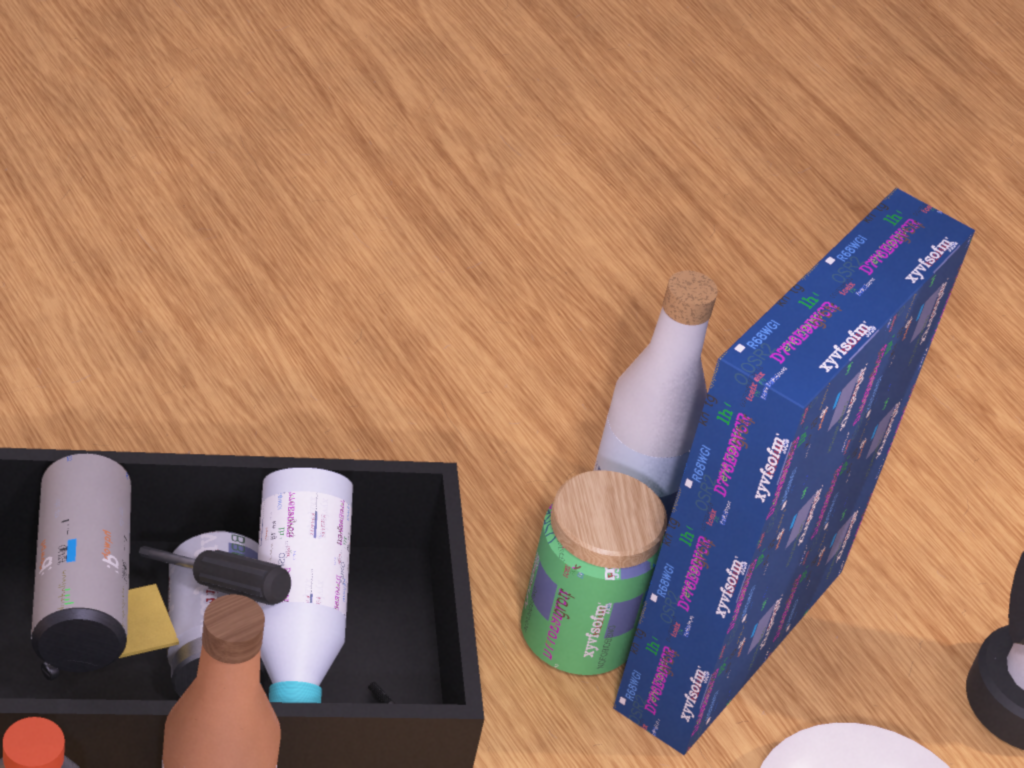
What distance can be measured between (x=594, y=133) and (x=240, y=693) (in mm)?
799

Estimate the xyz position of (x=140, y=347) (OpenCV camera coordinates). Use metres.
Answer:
(-0.258, -0.025, 1.538)

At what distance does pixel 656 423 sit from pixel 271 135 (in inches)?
20.09

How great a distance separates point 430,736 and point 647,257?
53.9cm

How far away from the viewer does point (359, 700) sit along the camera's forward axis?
1346 mm

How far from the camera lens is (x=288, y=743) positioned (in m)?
1.259

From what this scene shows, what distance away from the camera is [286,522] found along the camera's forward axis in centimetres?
129.5

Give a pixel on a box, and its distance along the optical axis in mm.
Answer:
(787, 464), 1181 mm

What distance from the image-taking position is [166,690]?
1330 millimetres

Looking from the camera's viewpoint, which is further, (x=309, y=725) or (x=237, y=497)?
(x=237, y=497)

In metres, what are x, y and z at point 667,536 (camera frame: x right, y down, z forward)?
(0.089, 0.087, 1.261)

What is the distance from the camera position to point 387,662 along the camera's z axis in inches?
53.95

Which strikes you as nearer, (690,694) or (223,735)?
(223,735)

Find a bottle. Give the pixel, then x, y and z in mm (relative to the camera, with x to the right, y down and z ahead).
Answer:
[662,393], at (92, 6, 1348)

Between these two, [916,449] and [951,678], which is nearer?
[951,678]

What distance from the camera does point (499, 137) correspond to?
5.801 ft

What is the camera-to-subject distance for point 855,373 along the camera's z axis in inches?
47.48

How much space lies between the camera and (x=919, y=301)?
124.9 centimetres

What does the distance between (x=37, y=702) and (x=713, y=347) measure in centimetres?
61.2
